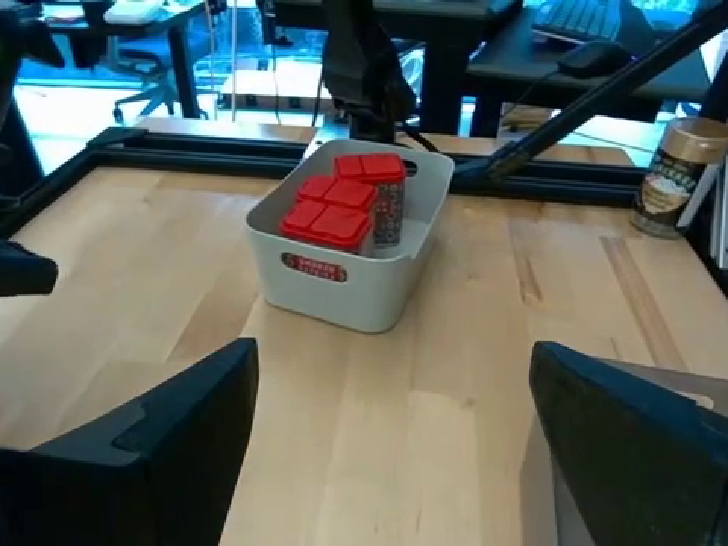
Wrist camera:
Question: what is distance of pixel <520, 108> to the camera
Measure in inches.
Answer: roughly 35 inches

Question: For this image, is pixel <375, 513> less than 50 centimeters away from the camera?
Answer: yes

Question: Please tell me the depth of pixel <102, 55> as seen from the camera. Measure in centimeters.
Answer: roughly 282 centimeters

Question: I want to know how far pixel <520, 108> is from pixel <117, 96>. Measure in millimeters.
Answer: roughly 3116 millimeters

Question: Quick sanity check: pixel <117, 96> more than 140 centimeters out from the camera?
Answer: yes

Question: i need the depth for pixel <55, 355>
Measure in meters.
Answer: roughly 0.37 meters

